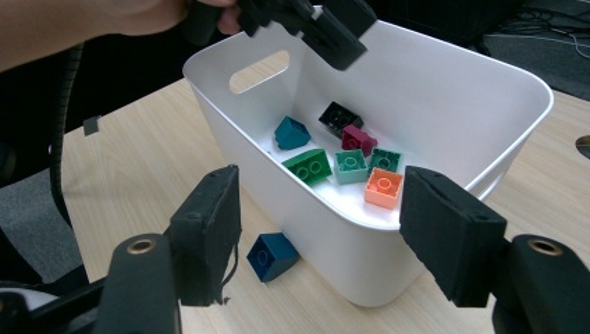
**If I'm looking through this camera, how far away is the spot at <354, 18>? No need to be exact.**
Its depth is about 0.24 metres.

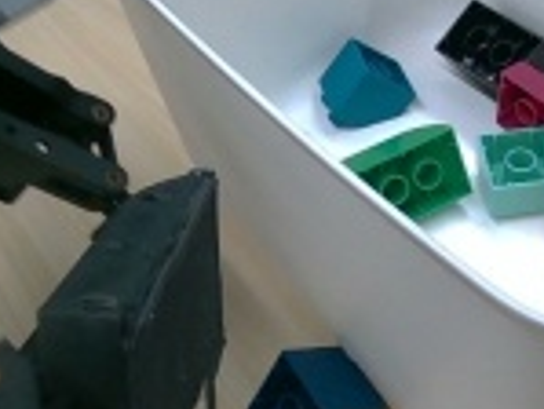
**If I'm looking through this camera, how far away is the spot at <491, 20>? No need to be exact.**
Its depth is about 0.37 metres.

